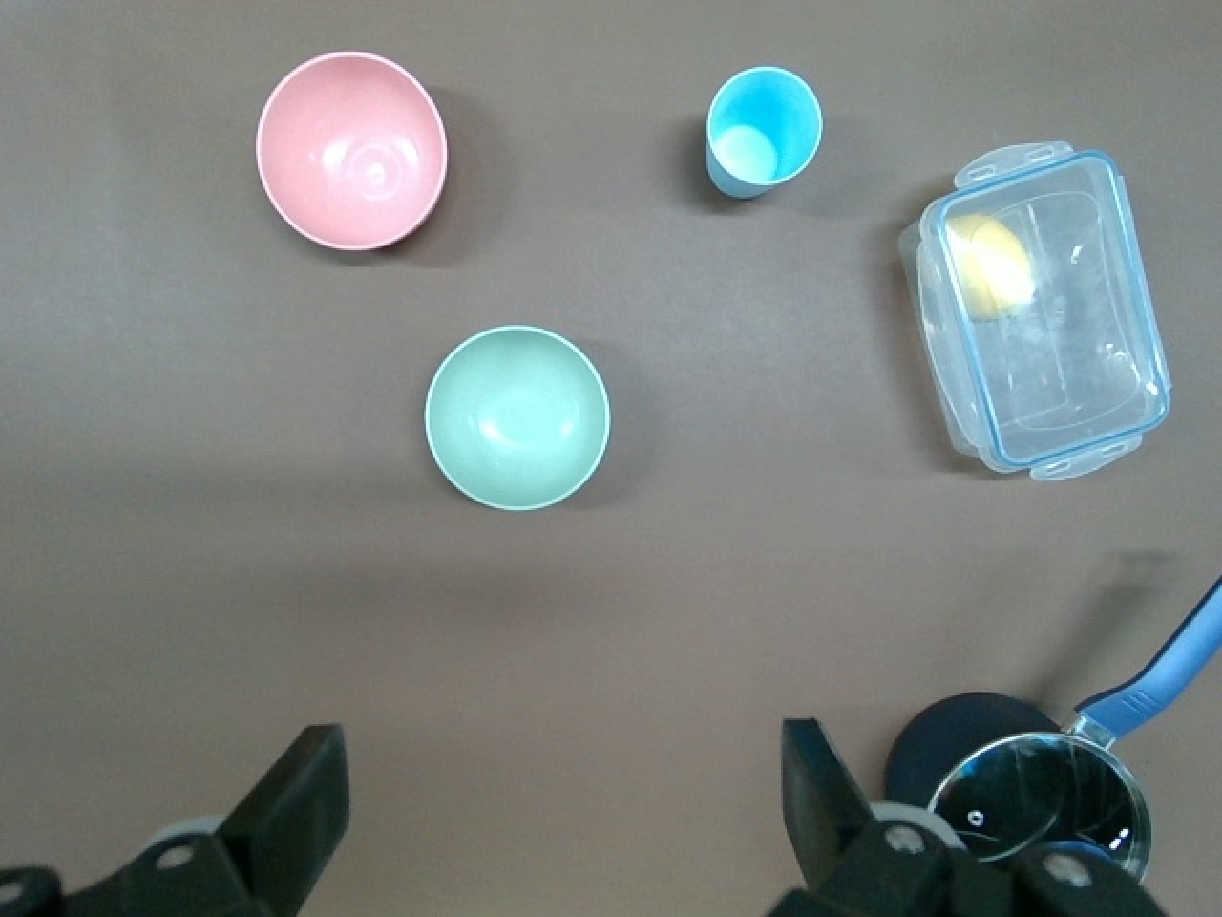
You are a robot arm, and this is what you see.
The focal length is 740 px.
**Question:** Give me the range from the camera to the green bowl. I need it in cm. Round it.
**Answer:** around 57 cm

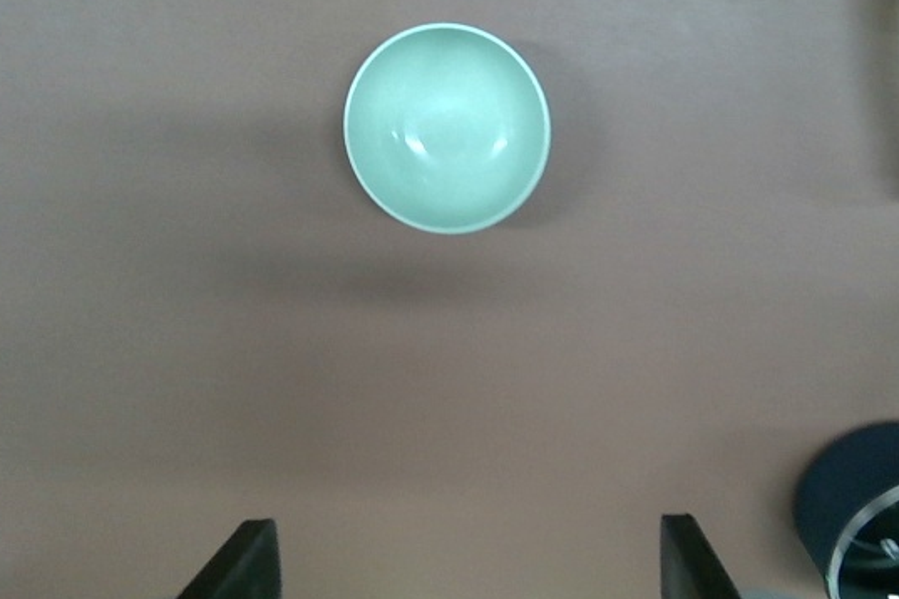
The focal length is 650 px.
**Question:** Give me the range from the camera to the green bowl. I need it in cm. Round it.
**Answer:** around 45 cm

